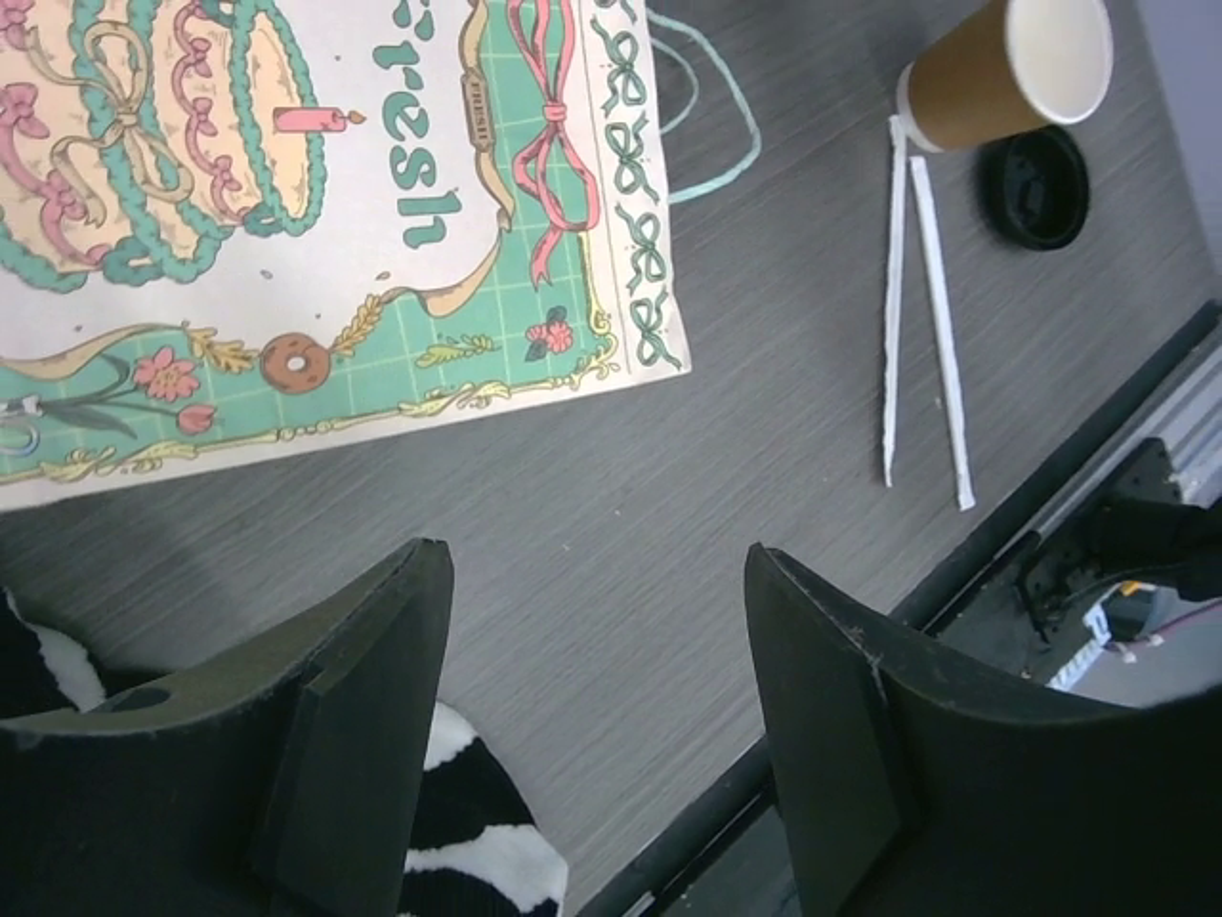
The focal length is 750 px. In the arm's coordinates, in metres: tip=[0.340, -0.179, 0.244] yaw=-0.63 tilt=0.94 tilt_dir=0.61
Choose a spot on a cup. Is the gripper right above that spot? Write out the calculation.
Cup: pixel (1024, 65)
Spot straight below the gripper: (403, 497)
Gap right in the image ≈ 0.312 m
Gap up in the image ≈ 0.232 m
Image right, in the arm's axes = (cos(yaw), sin(yaw)) = (cos(-0.63), sin(-0.63)) = (0.808, -0.589)
Image up, in the arm's axes = (-sin(yaw), cos(yaw)) = (0.589, 0.808)
Move = gap right * image right + gap up * image up = 0.312 * (0.808, -0.589) + 0.232 * (0.589, 0.808) = (0.389, 0.004) m
New position = tip + move = (0.340, -0.179) + (0.389, 0.004) = (0.729, -0.175) m
Distance to move = sqrt(0.389^2 + 0.004^2) = 0.389 m
Lined up (within 0.02 m)? 0.389 >= 0.02, so no
